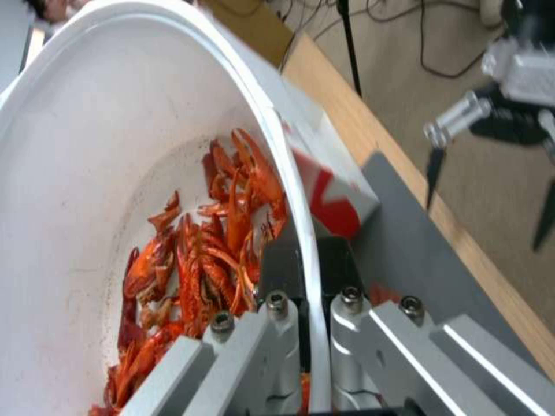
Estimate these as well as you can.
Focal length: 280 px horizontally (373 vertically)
- Need to know the nearer one: the spot at pixel (425, 17) or the spot at pixel (480, 233). Tell me briefly.
- The spot at pixel (480, 233) is closer.
- What distance separates the spot at pixel (452, 76) from the camera? Tell me briefly.
- Depth: 1.119 meters.
- Please tell me the depth of the spot at pixel (360, 162) as seen from the camera. Tell me briefly.
- Estimated at 0.514 meters.
- How far is the spot at pixel (393, 151) from me, looking through this camera? Tell me briefly.
- That's 0.467 meters.
